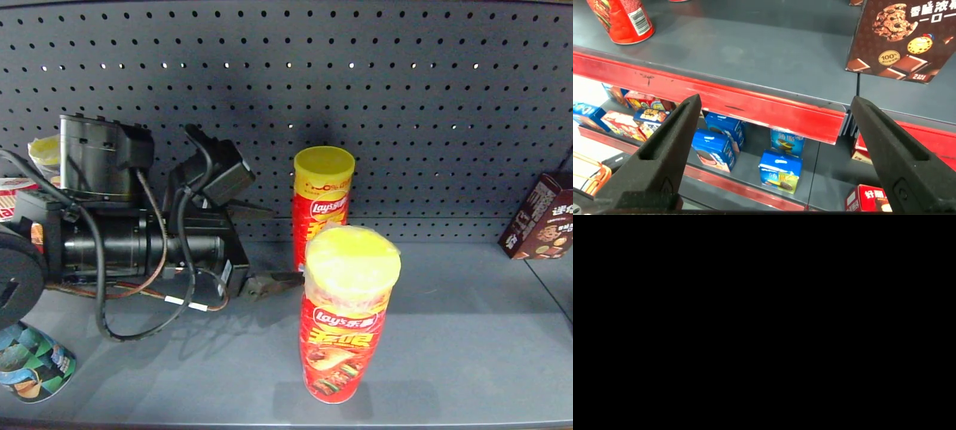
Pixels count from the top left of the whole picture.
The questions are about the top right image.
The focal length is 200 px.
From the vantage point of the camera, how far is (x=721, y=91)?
9.26 inches

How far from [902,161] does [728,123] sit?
467 mm

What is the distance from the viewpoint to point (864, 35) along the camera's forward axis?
0.195 meters

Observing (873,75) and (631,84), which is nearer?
(873,75)

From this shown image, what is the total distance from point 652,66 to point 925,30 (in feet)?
1.033

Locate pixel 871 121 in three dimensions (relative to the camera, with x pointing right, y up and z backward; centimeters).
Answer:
(5.5, -0.7, -9.8)

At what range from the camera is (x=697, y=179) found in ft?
1.978

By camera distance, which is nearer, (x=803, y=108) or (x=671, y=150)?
(x=671, y=150)

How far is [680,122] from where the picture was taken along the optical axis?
0.091 meters

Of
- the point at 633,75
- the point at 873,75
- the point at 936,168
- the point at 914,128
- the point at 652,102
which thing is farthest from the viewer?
the point at 652,102

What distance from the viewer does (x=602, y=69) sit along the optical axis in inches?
11.82

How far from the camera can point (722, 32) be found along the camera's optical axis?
1.047 ft

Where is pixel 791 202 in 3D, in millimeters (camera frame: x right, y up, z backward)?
(74, -254, -515)

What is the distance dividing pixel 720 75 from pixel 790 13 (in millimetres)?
196

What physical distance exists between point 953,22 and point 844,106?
0.360 ft

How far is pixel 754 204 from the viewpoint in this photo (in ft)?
1.901

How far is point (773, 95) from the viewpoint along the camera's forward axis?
0.222 m
